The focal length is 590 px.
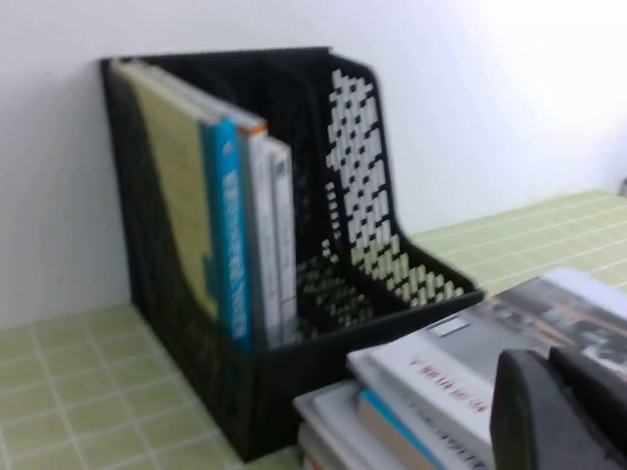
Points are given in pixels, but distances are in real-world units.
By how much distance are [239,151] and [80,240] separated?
0.898 feet

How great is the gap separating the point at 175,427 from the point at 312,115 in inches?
12.77

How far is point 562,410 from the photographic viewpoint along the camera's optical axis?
88 millimetres

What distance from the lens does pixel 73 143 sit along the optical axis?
0.556m

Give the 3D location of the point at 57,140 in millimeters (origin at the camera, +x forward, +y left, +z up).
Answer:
(547, 235, 92)

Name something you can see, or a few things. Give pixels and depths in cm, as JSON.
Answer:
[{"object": "blue-edged volume", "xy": [392, 422], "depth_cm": 41.0}]

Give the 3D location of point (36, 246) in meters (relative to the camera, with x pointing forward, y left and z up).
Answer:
(0.574, 0.266, -0.005)

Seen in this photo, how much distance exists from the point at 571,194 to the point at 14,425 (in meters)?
0.904

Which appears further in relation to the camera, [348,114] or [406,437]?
[348,114]

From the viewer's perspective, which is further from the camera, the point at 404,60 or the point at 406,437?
the point at 404,60

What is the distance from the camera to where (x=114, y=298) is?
0.643 meters

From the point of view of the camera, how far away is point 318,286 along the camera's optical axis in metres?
0.656

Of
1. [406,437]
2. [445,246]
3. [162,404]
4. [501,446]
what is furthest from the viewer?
[445,246]

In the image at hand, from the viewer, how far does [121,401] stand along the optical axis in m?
0.517

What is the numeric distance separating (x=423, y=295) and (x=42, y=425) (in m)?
0.355

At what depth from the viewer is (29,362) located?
1.801ft

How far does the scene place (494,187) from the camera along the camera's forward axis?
902 millimetres

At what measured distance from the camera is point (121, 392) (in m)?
0.528
